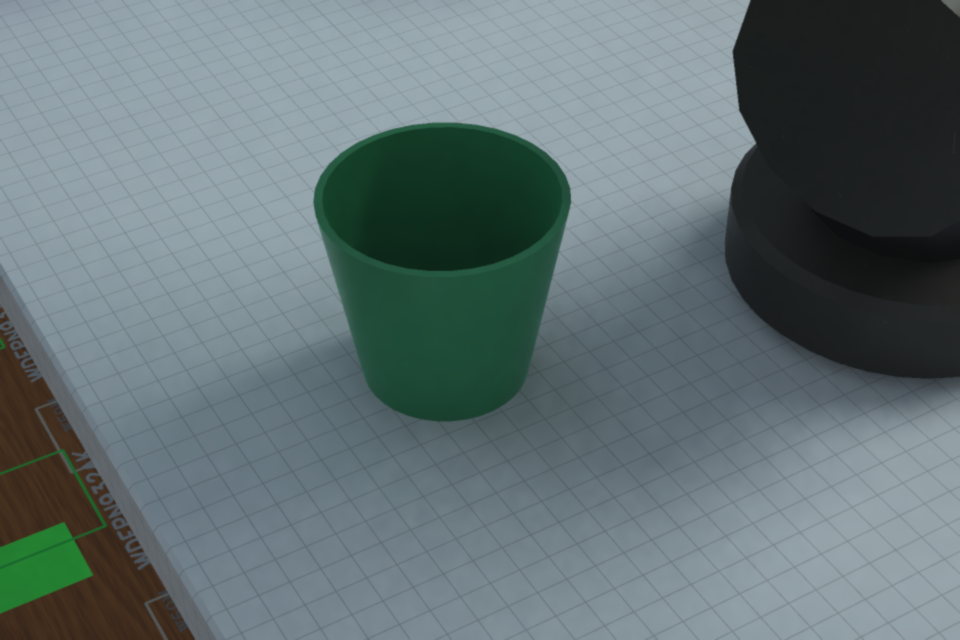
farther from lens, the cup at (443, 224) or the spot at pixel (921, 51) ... The cup at (443, 224)
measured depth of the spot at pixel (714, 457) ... 0.601 metres
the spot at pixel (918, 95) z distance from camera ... 0.561 metres
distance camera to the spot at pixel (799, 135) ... 0.603 metres
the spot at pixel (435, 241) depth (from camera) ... 0.642 metres
